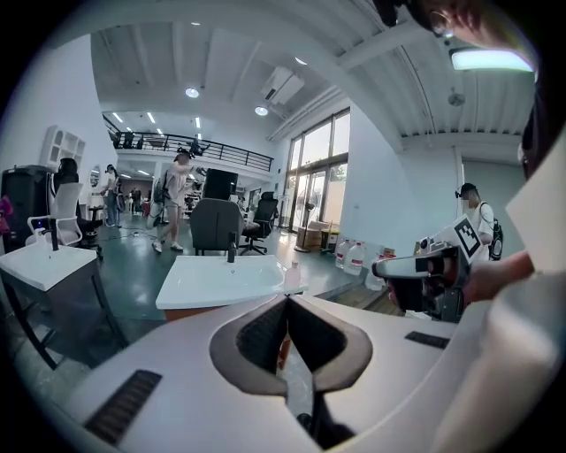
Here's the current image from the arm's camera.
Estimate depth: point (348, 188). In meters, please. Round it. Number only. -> 2.94
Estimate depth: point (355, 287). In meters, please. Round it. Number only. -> 1.68
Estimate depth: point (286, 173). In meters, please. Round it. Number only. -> 5.67
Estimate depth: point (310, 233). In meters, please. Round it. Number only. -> 3.26
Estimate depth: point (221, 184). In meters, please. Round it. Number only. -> 1.56
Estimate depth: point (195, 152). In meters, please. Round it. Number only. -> 4.88
